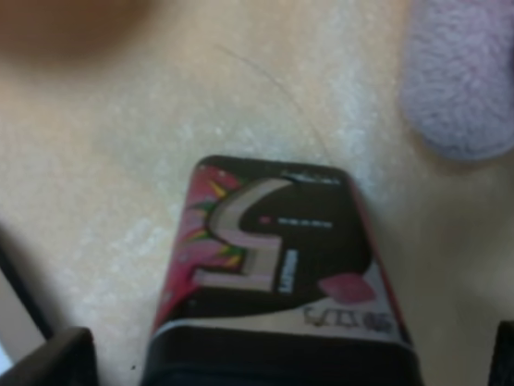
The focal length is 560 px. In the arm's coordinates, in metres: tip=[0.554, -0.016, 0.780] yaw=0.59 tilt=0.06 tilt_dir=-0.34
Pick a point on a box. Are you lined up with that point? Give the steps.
Box: at (280, 305)
Where the gripper would land: (275, 262)
Offset right in the image ≈ -0.004 m
Offset up in the image ≈ 0.029 m (as if seen from straight overhead; perspective puts the point's pixel below the landing spot)
Image right, in the arm's axes = (cos(yaw), sin(yaw)) = (cos(0.59), sin(0.59)) = (0.831, 0.556)
Image up, in the arm's axes = (-sin(yaw), cos(yaw)) = (-0.556, 0.831)
Move = offset right × image right + offset up × image up = -0.004 × (0.831, 0.556) + 0.029 × (-0.556, 0.831) = (-0.019, 0.022) m
Goal = tip + move = (0.554, -0.016) + (-0.019, 0.022) = (0.535, 0.006) m
Length of the move = √((-0.019)² + 0.022²) = 0.029 m
Lined up (within 0.02 m)? 0.029 ≥ 0.02, so no
